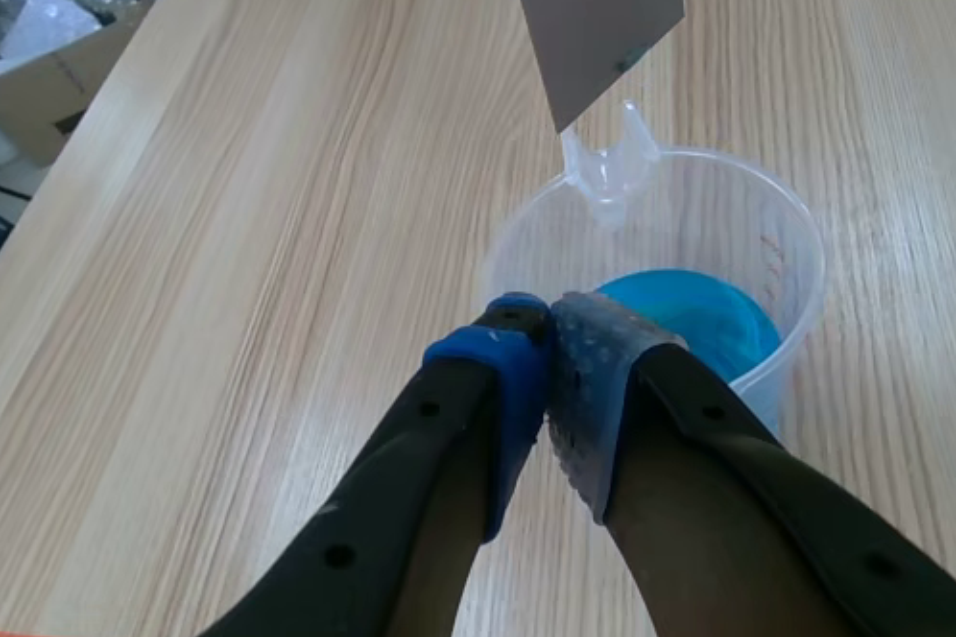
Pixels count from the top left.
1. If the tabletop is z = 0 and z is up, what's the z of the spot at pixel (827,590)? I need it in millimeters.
182 mm
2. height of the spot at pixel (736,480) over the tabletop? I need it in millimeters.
175 mm
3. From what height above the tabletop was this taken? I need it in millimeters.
252 mm
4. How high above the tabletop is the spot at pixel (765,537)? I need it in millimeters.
176 mm
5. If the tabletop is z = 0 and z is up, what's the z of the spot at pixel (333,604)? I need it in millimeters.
193 mm
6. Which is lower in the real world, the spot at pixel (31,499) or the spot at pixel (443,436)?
The spot at pixel (31,499)
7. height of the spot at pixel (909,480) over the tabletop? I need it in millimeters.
0 mm
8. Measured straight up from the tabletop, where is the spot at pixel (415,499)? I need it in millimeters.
185 mm
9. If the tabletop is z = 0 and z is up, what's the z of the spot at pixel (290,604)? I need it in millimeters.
194 mm
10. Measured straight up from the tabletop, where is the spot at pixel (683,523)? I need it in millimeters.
163 mm
